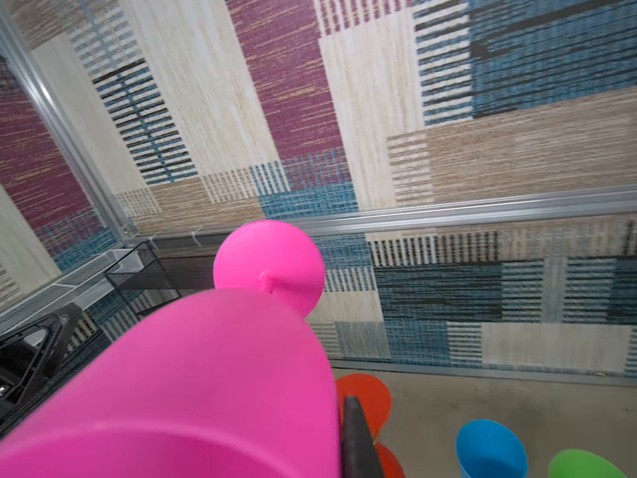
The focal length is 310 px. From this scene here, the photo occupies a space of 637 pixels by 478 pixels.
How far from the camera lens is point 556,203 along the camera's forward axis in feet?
1.38

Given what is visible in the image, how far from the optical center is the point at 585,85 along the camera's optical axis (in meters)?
0.39

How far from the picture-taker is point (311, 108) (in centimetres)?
53.2

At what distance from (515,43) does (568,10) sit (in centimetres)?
6.1

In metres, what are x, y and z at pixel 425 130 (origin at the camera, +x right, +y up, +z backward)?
(0.175, 0.164, -0.491)

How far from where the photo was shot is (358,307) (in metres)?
0.73

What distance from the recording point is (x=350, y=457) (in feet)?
0.23

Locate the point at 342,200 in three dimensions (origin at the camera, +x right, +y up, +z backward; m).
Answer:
(0.050, 0.070, -0.607)

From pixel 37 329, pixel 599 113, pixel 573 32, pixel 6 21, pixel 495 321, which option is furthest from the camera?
pixel 6 21

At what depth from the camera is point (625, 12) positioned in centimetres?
34.9

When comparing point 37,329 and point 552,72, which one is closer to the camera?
point 37,329

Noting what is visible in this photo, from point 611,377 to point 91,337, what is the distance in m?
1.14

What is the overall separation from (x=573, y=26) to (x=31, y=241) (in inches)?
39.86

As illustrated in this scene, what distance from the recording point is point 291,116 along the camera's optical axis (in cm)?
55.2

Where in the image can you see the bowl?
(190,400)

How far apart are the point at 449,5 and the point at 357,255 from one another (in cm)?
42.7

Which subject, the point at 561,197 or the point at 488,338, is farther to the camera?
the point at 488,338

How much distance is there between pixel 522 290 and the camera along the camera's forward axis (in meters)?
0.57
